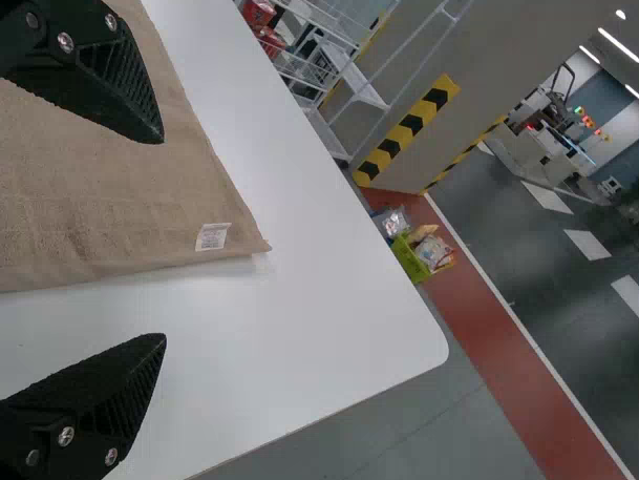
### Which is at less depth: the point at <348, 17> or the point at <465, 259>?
The point at <348, 17>

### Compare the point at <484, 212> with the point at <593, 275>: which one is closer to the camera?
The point at <484, 212>

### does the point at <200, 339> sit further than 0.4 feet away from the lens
Yep

